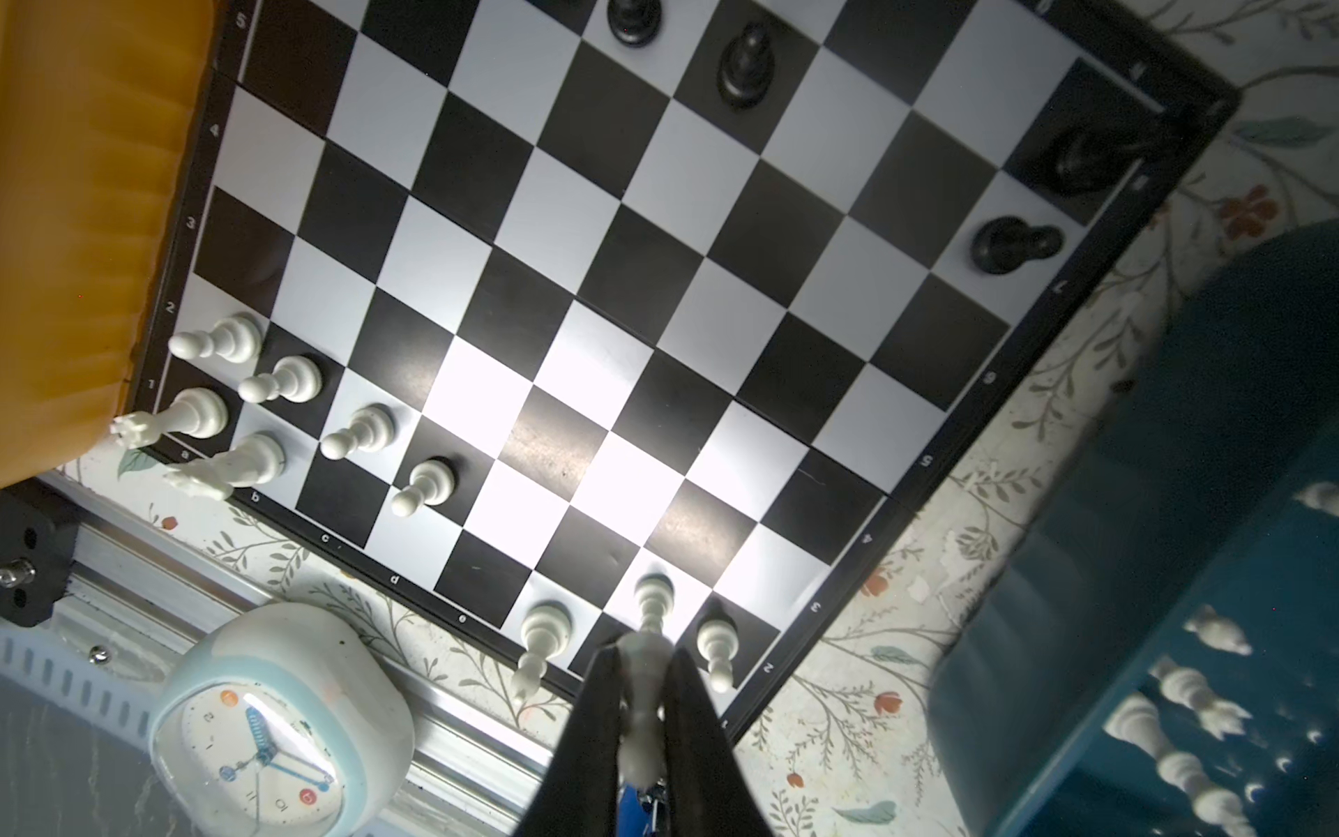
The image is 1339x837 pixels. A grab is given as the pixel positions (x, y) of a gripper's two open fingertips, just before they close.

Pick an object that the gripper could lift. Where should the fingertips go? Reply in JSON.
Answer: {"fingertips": [[230, 380], [236, 305]]}

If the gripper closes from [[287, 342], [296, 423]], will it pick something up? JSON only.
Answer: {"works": true}

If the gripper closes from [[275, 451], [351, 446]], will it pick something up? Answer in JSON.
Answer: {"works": false, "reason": "misses"}

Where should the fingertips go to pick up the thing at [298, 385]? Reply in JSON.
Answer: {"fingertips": [[279, 321], [306, 442]]}

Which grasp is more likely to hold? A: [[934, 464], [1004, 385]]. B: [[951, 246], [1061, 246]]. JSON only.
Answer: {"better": "B", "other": "misses"}

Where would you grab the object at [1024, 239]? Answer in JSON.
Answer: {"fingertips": [[984, 333], [1024, 150]]}

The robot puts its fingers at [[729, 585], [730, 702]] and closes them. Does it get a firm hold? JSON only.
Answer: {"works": true}

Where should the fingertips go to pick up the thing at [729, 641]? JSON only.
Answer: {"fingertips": [[711, 591], [720, 698]]}

